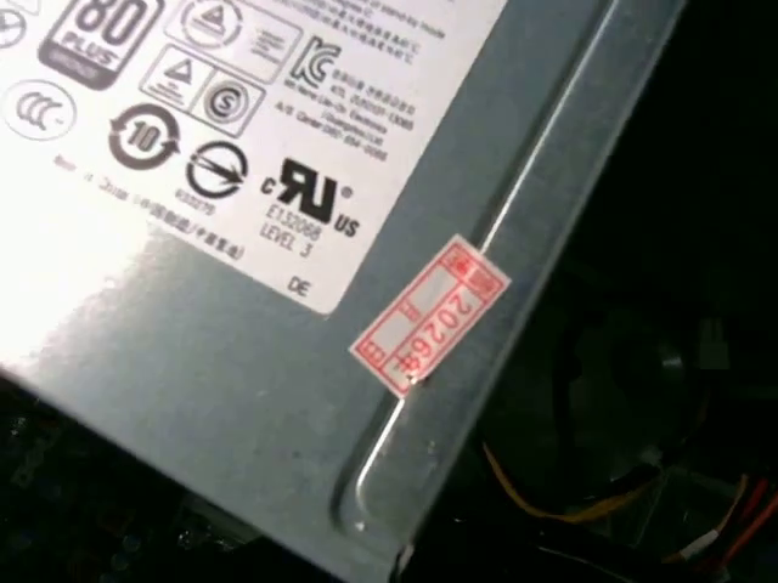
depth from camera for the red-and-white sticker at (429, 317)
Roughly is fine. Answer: The camera is 4cm from the red-and-white sticker at (429, 317).
